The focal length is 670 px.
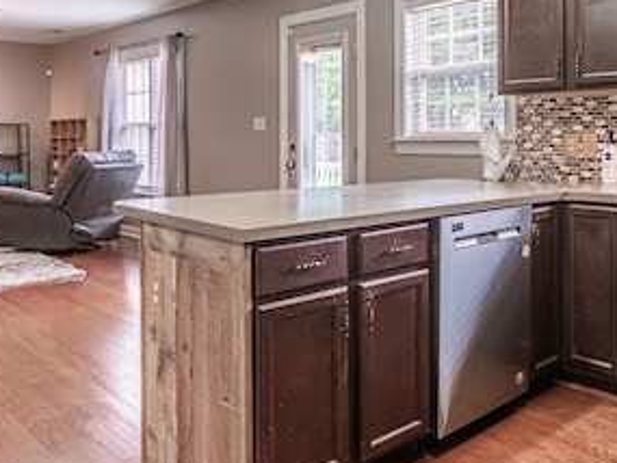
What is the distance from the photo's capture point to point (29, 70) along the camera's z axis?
9358mm

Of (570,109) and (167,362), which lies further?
(570,109)

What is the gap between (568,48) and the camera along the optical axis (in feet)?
10.4

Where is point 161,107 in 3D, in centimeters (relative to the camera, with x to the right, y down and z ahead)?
(-152, -131, 694)

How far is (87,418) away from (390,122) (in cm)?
263

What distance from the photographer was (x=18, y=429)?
9.30ft

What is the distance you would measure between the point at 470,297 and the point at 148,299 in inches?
46.9

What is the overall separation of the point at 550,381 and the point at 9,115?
8.38m

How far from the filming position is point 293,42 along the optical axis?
5281 millimetres

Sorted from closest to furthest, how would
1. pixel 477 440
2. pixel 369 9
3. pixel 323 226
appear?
pixel 323 226 → pixel 477 440 → pixel 369 9

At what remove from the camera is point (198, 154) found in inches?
258

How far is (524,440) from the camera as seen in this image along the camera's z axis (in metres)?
2.67

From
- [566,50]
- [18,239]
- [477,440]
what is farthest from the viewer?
[18,239]

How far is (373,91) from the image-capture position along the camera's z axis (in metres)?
4.61

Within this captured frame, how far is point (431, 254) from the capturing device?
242cm

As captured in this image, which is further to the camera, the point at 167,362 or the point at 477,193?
the point at 477,193

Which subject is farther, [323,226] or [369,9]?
[369,9]

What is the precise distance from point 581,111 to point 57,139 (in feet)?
25.4

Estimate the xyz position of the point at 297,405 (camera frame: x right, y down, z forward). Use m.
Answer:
(-0.03, 0.50, 2.07)

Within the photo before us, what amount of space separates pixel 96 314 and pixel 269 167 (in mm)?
1902

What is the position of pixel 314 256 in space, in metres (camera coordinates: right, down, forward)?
(0.02, 0.07, 2.05)

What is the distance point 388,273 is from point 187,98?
4.78m

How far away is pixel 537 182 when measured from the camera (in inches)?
142
